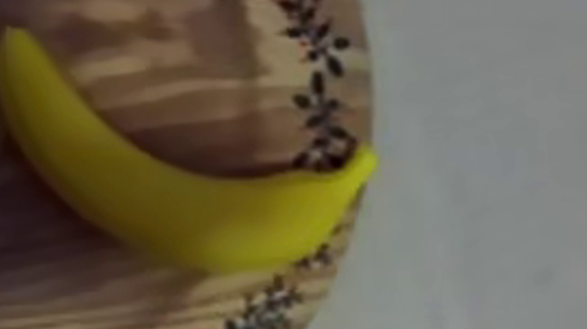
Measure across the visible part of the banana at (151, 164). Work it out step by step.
True span ≈ 12.5 cm
Opposite edges: (3, 117), (338, 224)
Span in the image = √((338 - 3)² + (224 - 117)²) = 352 px
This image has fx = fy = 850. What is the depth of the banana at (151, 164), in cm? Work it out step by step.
Distance from the camera = focal length · true span / span in the image = 850 · 12.5 / 352 = 30.2 cm
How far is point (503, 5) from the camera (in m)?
0.348
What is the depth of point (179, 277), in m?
0.321
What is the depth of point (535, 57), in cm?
35.8
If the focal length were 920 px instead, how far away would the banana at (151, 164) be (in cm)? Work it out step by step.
Distance from the camera = focal length · true span / span in the image = 920 · 12.5 / 352 = 32.7 cm
